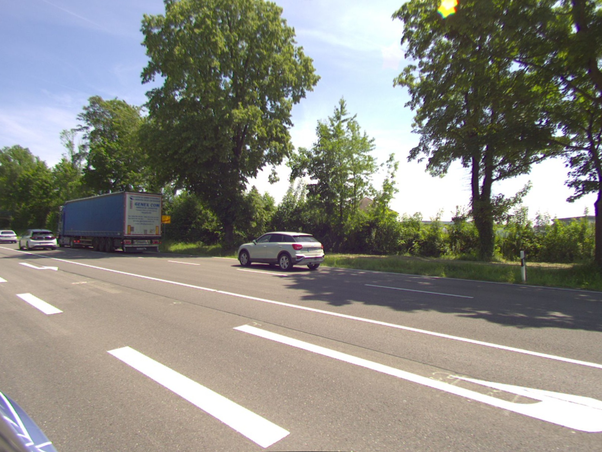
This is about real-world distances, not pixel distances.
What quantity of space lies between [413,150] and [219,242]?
1988cm

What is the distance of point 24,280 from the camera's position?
11.8 m

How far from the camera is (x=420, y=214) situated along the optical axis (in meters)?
26.8

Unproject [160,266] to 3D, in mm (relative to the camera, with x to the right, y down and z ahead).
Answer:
(-6171, 1723, 16739)

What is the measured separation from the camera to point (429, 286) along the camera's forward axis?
10533mm

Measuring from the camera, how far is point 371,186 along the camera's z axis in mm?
24420

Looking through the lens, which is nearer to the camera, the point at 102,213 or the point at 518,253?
the point at 518,253

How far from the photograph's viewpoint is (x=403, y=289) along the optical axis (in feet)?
31.8

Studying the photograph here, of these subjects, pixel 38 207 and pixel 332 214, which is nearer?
pixel 332 214

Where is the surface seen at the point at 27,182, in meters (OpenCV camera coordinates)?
(-55.49, -8.54, 77.83)

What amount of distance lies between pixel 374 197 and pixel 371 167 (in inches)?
76.5

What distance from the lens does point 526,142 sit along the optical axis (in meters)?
13.5

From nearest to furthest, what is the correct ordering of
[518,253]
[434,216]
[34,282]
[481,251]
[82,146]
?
[34,282]
[481,251]
[518,253]
[434,216]
[82,146]

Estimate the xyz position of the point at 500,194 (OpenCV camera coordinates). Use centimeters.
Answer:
(1083, -166, 2009)

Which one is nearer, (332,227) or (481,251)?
(481,251)

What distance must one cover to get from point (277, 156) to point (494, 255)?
1462 centimetres

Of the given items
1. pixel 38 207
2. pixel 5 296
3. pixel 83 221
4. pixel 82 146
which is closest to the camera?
pixel 5 296

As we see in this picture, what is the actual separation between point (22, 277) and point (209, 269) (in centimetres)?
612

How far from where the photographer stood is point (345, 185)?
25313mm

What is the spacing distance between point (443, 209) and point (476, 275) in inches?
549

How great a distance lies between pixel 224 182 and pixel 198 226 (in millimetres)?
11011

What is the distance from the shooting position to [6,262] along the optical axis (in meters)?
18.8

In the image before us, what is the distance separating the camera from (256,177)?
2645 cm
